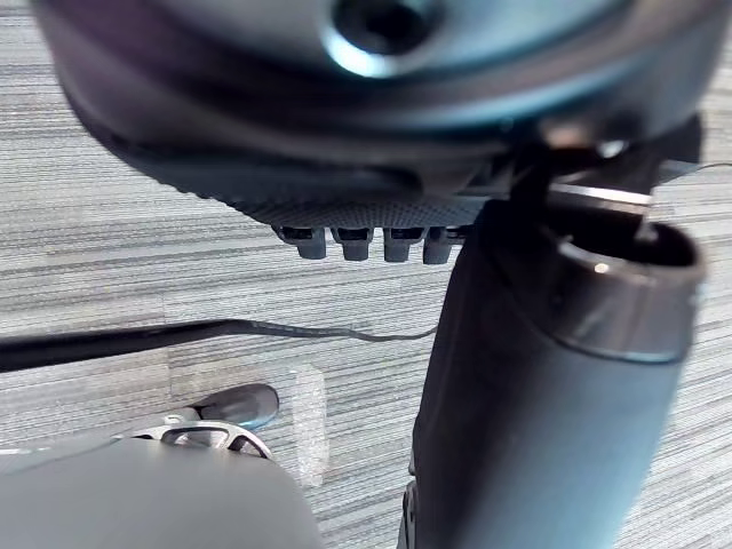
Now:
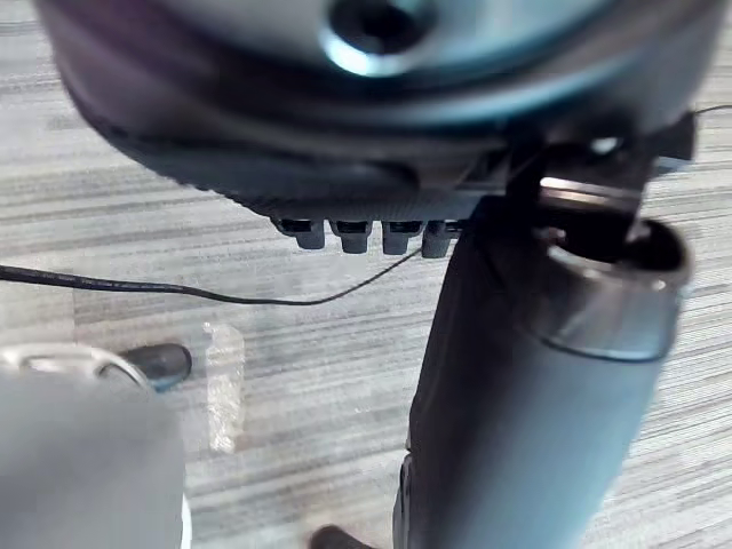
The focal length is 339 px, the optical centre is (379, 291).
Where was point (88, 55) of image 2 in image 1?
on the gripper
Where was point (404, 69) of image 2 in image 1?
moved
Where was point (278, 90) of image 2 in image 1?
on the gripper
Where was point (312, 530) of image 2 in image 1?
out of view
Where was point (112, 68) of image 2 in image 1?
on the gripper
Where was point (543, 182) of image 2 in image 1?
moved
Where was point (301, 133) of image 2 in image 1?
on the gripper
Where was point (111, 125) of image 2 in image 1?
on the gripper
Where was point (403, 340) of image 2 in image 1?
hidden
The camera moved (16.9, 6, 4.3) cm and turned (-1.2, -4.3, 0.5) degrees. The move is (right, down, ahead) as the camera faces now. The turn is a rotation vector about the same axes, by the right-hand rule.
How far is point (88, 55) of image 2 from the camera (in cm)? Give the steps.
In image 1: it moves with the camera, so can't triangulate
Depth ≈ 4.1 cm
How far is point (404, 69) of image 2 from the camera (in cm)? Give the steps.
In image 1: it moved, so can't triangulate
Depth ≈ 4.1 cm
